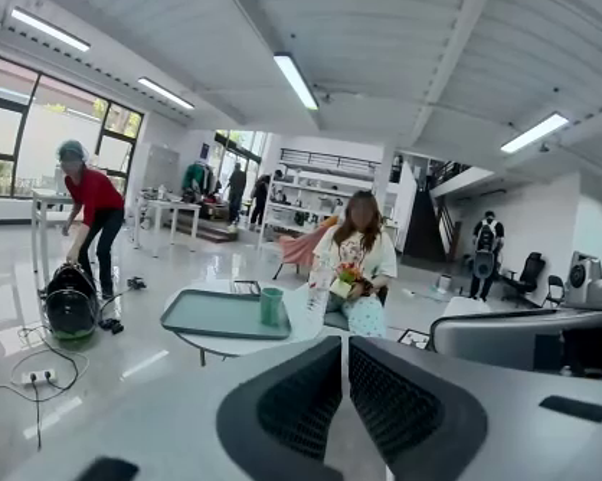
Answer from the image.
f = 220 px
Locate the cup and estimate the distance from the camera (meters). Answer: (270,306), 0.58m
How far into the scene is the surface at (419,169), counting from the camera? Use meters. Answer: Roughly 4.35m from the viewpoint.
Do you have the tray in sight? (Y/N) Answer: Y
